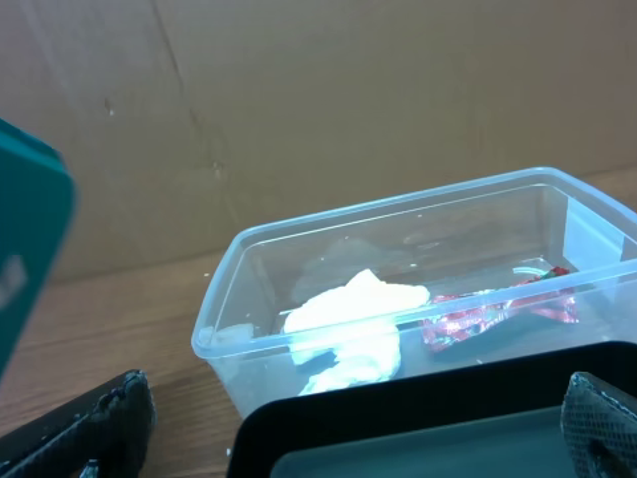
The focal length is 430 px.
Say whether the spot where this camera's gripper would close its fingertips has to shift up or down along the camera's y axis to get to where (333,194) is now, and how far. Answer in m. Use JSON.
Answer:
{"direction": "up", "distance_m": 0.098}

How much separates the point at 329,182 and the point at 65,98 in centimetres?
35.1

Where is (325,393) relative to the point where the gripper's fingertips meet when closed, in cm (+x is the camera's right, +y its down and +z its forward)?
(-0.3, 6.6, 18.6)

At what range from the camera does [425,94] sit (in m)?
0.551

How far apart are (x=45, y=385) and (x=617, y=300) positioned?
0.520m

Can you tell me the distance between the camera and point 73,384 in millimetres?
448

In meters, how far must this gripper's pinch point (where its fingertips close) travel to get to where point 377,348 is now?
0.204

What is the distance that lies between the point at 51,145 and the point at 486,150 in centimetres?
58.6

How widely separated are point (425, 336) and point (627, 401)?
21.6cm

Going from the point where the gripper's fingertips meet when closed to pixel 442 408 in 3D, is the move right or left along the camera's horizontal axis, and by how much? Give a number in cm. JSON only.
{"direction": "right", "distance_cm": 7.5}

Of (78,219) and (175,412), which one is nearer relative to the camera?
(175,412)

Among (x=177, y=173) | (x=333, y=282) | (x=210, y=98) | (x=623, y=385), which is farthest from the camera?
(x=177, y=173)

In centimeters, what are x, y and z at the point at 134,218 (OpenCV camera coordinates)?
(-26.2, -3.0, 64.2)

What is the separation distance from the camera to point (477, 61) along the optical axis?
0.530m

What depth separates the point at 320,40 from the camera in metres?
0.526

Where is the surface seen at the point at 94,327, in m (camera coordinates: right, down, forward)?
(-0.270, 0.107, 0.547)

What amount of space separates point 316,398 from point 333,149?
0.381m

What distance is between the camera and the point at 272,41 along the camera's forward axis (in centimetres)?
52.8

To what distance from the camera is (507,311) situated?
268 mm

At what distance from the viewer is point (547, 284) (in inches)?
9.73

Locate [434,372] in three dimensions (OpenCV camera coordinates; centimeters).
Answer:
(8.3, 9.4, 29.9)

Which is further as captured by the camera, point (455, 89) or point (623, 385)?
point (455, 89)

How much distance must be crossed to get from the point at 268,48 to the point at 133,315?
1.203ft

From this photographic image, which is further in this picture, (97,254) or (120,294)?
(97,254)

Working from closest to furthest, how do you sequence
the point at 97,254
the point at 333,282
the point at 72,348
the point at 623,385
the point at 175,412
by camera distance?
the point at 623,385 < the point at 175,412 < the point at 333,282 < the point at 72,348 < the point at 97,254

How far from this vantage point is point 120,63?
54.6cm

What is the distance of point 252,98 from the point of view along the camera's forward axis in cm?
56.1
